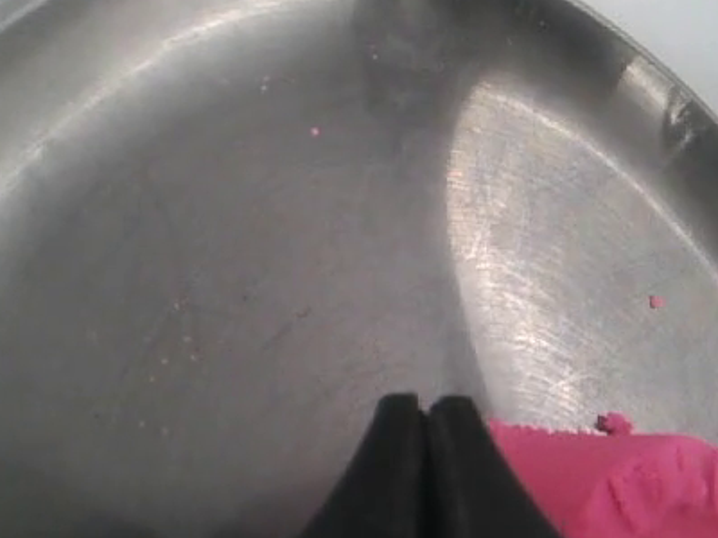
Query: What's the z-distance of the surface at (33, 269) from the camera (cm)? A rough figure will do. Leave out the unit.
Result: 13
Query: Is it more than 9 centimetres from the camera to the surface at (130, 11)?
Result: yes
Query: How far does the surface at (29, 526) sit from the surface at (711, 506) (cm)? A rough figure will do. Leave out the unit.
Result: 10
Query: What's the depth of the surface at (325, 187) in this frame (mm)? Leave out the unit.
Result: 166
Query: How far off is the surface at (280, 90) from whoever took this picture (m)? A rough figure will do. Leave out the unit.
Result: 0.17
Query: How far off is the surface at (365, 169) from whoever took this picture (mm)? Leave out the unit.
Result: 173
